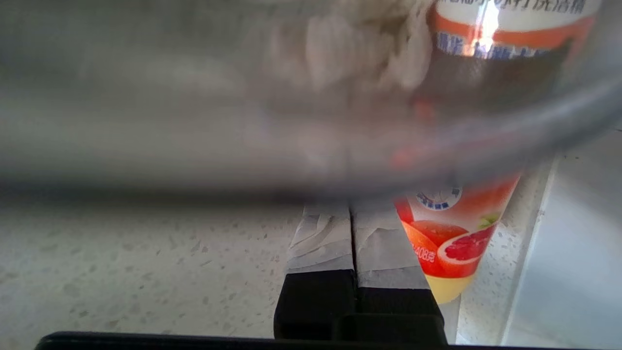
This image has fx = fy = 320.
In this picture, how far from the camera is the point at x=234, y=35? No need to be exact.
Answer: 4 inches
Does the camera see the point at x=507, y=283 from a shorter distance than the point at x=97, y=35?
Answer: nope
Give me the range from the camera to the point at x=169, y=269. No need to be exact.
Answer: 5 inches
